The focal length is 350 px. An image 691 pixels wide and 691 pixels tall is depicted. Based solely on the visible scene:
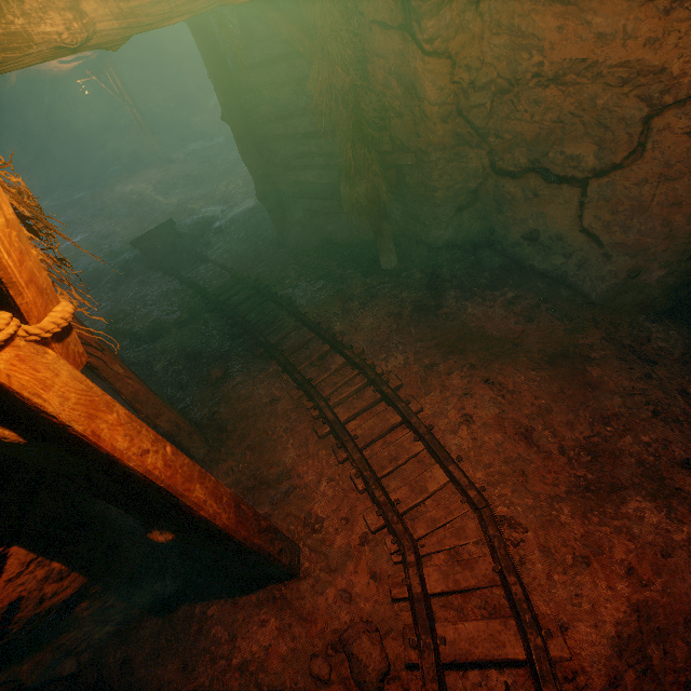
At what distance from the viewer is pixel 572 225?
4320 millimetres

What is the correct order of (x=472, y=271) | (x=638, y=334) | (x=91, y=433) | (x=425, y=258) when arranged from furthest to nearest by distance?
1. (x=425, y=258)
2. (x=472, y=271)
3. (x=638, y=334)
4. (x=91, y=433)

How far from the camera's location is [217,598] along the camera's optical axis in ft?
10.6

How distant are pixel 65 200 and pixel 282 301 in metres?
20.0

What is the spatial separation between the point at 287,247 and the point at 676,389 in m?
6.55

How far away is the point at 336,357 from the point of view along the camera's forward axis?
4781mm

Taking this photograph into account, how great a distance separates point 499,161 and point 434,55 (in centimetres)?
150

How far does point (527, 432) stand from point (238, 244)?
7249 millimetres

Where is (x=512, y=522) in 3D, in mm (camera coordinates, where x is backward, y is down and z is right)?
(-2854, 1458, 1378)

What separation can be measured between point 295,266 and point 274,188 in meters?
1.55

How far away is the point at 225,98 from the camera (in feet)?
18.6

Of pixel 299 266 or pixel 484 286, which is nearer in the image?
pixel 484 286

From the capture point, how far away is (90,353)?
3.06 m

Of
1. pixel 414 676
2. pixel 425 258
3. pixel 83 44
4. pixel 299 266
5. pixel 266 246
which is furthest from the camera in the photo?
pixel 266 246

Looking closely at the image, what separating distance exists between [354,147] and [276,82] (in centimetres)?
155

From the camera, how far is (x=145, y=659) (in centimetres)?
304

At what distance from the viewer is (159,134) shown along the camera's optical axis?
20.6 m

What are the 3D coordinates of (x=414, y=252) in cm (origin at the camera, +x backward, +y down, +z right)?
(-626, -169, 124)

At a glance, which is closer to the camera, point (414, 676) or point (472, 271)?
point (414, 676)

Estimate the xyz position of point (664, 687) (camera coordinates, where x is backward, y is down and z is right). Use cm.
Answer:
(-212, 209, 196)

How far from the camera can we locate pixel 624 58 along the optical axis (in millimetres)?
3062

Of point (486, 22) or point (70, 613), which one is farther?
point (486, 22)

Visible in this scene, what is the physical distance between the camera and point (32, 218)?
1.66m
